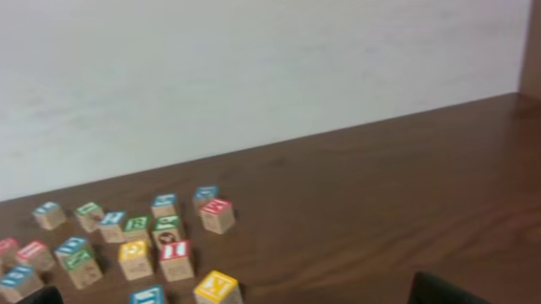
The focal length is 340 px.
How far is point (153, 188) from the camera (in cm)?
56.9
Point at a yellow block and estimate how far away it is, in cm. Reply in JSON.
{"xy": [217, 284], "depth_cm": 30.9}
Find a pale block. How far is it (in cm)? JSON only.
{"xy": [133, 251], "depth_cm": 37.8}
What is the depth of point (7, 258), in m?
0.436
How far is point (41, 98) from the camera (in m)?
0.559
